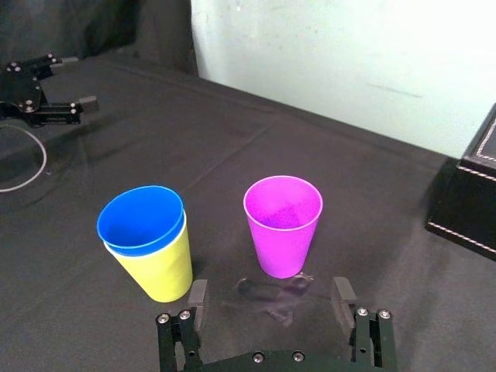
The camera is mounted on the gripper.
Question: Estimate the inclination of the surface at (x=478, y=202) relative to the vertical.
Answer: 0°

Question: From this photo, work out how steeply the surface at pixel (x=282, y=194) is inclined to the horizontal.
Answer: 83°

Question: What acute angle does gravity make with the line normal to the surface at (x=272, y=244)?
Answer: 82°

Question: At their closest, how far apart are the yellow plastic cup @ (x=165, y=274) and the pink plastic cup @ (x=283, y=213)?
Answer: 4.7 centimetres

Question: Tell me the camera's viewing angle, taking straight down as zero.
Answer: 48°

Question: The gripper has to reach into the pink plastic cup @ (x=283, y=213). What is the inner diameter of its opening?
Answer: 6.0 centimetres

